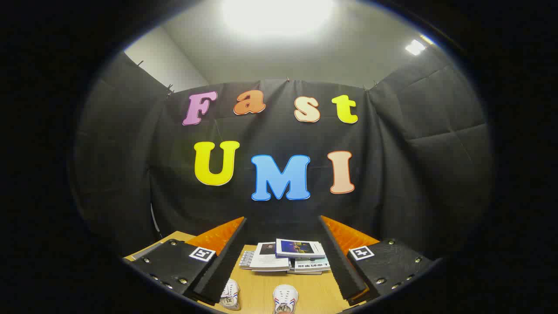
The z-distance from the camera to the surface at 396,218 is 2.0 ft.
The z-distance from the camera to the surface at 231,77 is 6.7 ft.
The z-distance from the camera to the surface at 297,74 is 6.4 ft.
The z-distance from the camera to the surface at 290,63 is 5.7 ft.
